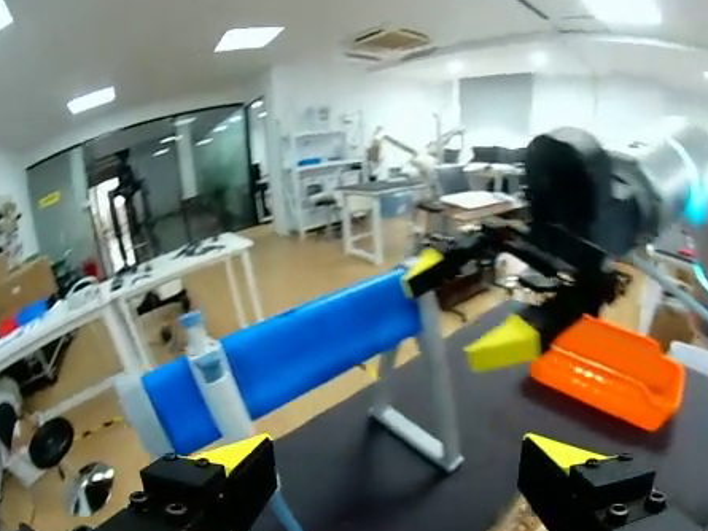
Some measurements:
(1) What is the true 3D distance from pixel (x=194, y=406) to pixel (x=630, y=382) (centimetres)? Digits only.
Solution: 54.2
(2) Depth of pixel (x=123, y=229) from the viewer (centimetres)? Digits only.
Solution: 242.2
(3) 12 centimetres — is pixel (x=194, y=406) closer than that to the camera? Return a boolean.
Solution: False
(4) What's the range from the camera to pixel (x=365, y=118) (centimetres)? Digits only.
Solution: 503.6
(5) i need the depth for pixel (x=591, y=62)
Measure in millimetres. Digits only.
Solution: 3078
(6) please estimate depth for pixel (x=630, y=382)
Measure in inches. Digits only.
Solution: 13.6
